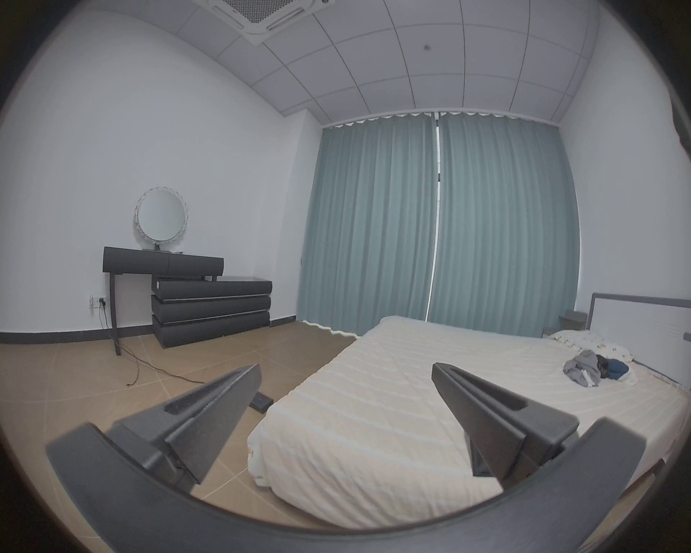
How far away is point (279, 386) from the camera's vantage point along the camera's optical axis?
1.046m

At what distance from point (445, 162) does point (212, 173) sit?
2510mm

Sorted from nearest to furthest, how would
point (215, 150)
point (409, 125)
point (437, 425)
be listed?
point (437, 425) < point (215, 150) < point (409, 125)

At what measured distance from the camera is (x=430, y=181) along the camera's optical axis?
1817mm

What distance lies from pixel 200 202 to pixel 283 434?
6.640 ft

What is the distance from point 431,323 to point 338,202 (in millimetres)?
1776

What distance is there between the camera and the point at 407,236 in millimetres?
1927

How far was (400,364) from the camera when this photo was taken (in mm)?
707

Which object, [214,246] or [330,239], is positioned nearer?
[214,246]

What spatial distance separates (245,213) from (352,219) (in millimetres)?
1296

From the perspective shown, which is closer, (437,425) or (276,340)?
(437,425)

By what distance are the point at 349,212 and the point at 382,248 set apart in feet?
2.005

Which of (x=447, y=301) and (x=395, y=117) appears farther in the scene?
(x=395, y=117)

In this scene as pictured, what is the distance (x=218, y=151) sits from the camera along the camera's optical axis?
4.930 feet

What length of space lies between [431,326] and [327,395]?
1202 mm

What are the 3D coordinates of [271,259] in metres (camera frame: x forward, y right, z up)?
(2.117, -0.852, 0.207)

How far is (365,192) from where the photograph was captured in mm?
2145

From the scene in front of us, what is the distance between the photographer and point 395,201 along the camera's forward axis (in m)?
1.985

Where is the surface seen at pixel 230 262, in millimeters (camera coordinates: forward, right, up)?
(1911, -1288, 161)

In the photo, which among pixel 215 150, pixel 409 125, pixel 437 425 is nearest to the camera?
pixel 437 425

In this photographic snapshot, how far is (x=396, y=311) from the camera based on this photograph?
196.3cm

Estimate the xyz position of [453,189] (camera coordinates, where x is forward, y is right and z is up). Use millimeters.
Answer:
(1716, 1171, 941)

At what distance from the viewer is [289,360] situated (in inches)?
55.11
